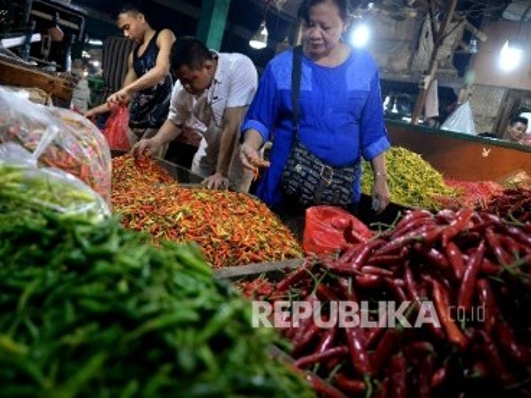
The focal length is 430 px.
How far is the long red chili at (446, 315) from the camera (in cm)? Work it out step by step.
Edges: (431, 281), (463, 348)
Actual size ≈ 35.3 cm
Size in the image = sqrt((463 - 431)^2 + (348 - 281)^2) = 74 px
Depth = focal length * actual size / size in the image = 430 * 35.3 / 74 = 205.1 cm
